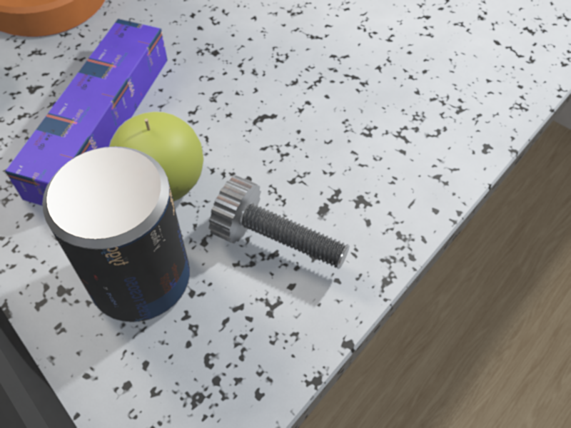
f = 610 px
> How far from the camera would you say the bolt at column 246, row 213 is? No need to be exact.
45 cm
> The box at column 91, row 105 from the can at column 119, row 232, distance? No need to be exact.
19 cm
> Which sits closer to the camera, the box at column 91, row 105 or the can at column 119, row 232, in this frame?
The can
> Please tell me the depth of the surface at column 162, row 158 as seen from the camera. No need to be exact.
44 cm
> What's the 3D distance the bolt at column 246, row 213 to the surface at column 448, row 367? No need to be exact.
88 cm
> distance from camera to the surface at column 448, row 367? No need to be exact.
119 cm
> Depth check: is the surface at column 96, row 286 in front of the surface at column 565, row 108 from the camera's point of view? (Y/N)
Y
